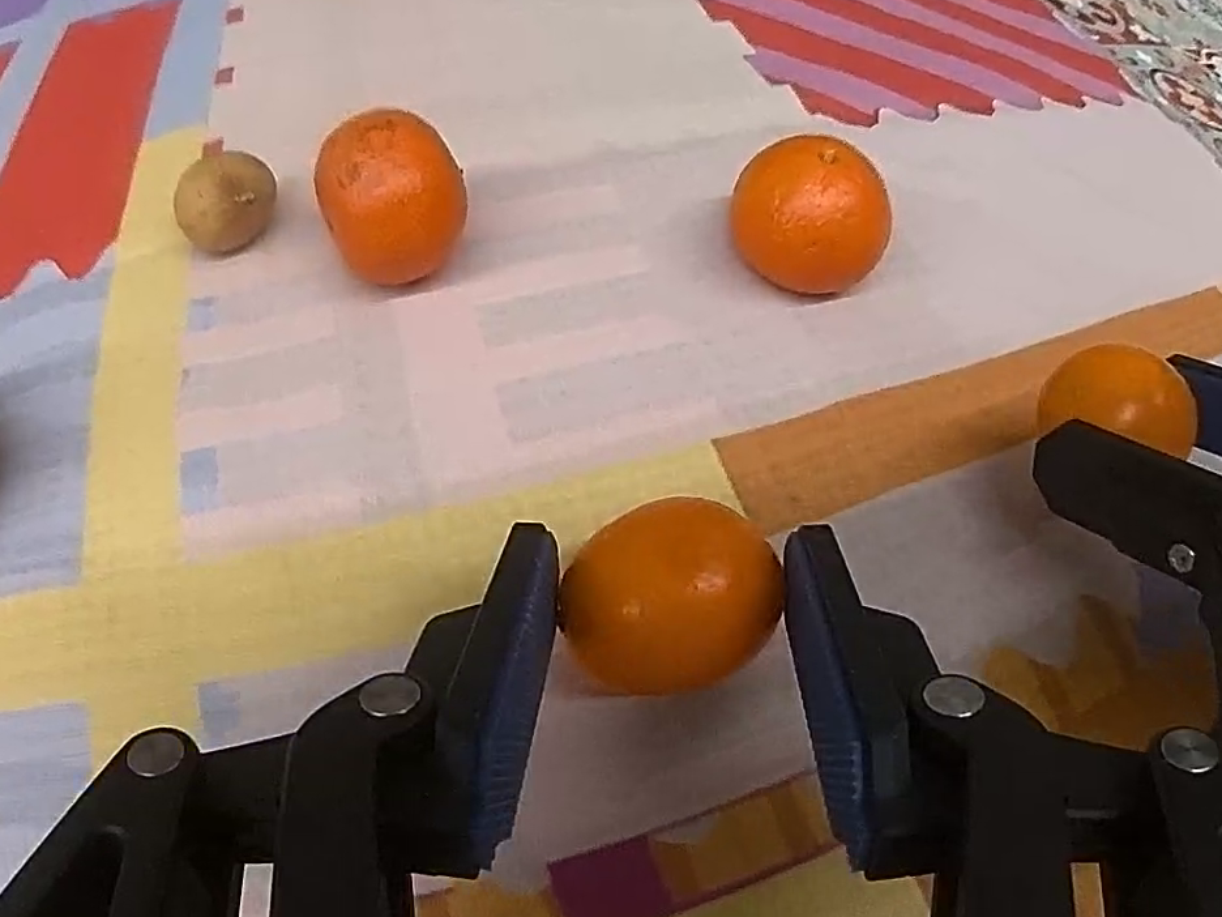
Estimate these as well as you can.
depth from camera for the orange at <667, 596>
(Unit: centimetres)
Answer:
11.1 cm
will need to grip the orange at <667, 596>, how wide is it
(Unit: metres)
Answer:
0.034 m
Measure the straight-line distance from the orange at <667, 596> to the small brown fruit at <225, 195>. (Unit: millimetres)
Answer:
145 mm
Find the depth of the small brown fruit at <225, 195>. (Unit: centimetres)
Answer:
17.4 cm
